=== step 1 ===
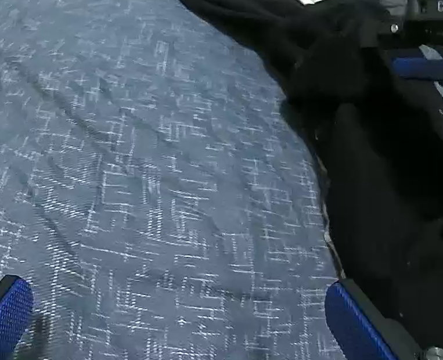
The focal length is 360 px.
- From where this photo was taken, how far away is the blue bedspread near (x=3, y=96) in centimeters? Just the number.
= 19.2
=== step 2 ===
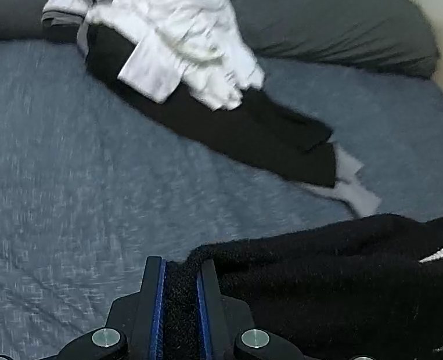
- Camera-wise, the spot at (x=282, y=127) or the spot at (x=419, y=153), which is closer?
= spot at (x=282, y=127)
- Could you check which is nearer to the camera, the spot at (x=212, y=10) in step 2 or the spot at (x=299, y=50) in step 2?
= spot at (x=212, y=10) in step 2
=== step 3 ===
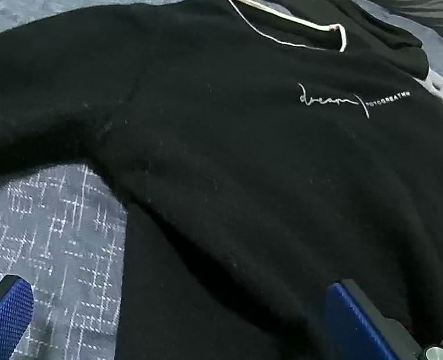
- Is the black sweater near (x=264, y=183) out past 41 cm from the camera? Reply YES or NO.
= NO.
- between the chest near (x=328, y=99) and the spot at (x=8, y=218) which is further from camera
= chest near (x=328, y=99)
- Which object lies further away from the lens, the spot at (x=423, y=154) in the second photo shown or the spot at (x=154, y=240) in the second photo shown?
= spot at (x=423, y=154) in the second photo shown
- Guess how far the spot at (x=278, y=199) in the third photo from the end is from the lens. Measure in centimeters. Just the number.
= 24.0
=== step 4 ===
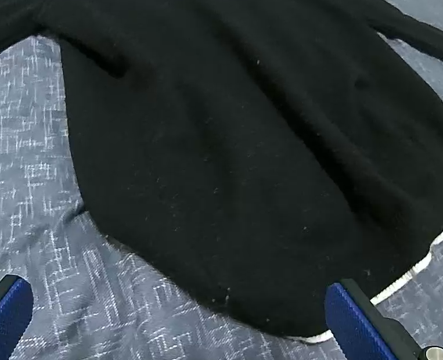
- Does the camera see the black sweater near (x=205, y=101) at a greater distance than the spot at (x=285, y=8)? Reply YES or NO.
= NO.
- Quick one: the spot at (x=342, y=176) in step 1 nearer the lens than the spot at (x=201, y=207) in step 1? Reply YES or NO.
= NO.
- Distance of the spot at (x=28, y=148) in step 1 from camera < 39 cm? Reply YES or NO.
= YES.
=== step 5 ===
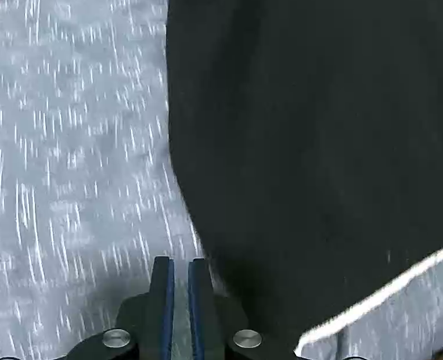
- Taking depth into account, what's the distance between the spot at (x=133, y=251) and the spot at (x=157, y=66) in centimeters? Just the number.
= 10.7
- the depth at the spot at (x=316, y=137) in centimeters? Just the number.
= 19.6
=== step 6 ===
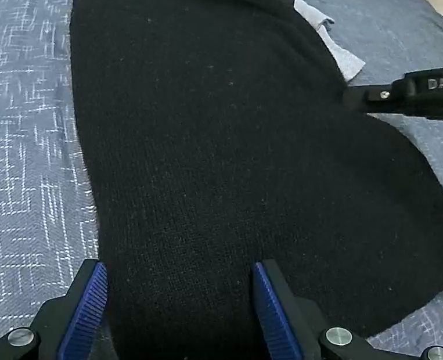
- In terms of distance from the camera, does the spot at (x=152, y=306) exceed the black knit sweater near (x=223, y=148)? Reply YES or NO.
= NO.
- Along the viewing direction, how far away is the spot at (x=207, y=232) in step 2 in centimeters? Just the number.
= 49.0
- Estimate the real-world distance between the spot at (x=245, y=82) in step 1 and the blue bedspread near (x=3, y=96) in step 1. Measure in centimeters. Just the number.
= 20.5
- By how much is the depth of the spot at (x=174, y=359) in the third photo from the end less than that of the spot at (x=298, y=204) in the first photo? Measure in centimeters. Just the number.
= 7.2
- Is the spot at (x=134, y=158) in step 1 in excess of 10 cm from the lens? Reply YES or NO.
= YES.
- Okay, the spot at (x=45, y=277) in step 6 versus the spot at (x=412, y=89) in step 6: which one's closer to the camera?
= spot at (x=45, y=277) in step 6
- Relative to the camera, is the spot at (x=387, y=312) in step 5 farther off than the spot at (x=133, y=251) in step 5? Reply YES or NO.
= YES.
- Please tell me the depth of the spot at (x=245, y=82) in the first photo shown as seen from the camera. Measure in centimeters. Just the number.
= 31.6
